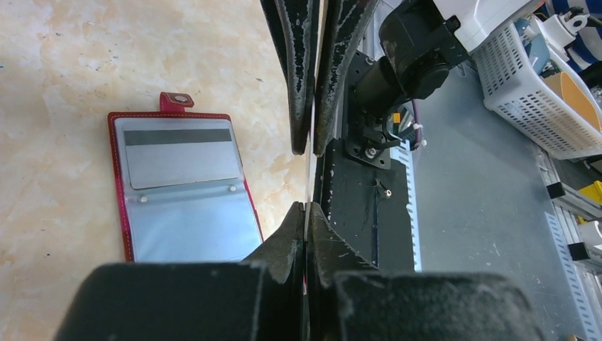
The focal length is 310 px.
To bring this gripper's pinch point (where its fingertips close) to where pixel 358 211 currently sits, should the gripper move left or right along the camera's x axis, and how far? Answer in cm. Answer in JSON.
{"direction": "right", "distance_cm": 5.8}

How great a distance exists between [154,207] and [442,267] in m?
0.320

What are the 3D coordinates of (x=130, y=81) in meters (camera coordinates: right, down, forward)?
(-0.156, -0.079, 0.270)

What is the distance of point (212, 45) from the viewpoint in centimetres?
33.8

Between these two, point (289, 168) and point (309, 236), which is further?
point (289, 168)

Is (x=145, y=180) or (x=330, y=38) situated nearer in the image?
(x=330, y=38)

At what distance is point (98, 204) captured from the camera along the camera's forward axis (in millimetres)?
218

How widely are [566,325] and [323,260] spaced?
55.8cm

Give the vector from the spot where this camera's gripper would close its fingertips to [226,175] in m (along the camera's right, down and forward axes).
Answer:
(-0.068, -0.015, 0.114)

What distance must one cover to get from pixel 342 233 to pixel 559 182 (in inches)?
21.61

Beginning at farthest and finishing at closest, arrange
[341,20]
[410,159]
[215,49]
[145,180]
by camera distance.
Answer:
[410,159], [215,49], [145,180], [341,20]

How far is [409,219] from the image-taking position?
0.369 m

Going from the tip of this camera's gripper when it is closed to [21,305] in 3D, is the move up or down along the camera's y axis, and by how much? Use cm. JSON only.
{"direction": "down", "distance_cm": 5.9}

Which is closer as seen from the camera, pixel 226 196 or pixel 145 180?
pixel 145 180

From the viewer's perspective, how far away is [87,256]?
0.663 feet

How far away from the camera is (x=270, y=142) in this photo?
1.053ft

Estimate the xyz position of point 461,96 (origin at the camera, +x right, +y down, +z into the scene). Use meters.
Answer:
(0.304, -0.145, 0.598)

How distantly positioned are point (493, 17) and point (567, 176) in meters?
0.633

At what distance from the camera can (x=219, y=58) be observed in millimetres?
333

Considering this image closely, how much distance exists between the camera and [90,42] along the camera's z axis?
0.874 feet

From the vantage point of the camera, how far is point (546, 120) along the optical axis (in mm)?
606

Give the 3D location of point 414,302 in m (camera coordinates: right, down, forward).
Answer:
(0.011, 0.013, 0.031)

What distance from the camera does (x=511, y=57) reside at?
0.583 m

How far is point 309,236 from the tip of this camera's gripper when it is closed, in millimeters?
48

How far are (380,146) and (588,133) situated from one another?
0.523 meters

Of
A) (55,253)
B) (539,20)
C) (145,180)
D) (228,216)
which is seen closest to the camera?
(55,253)

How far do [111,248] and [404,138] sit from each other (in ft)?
1.221
